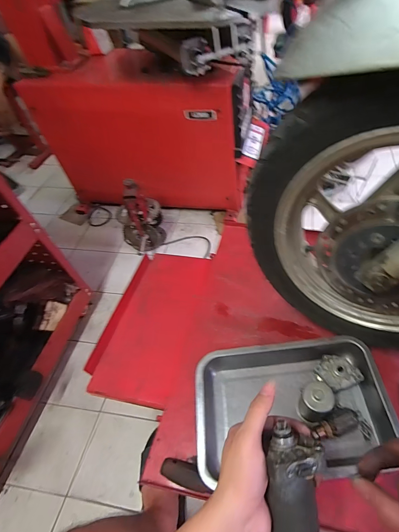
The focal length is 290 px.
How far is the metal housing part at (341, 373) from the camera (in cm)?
53.1
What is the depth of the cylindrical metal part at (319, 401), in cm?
48.2
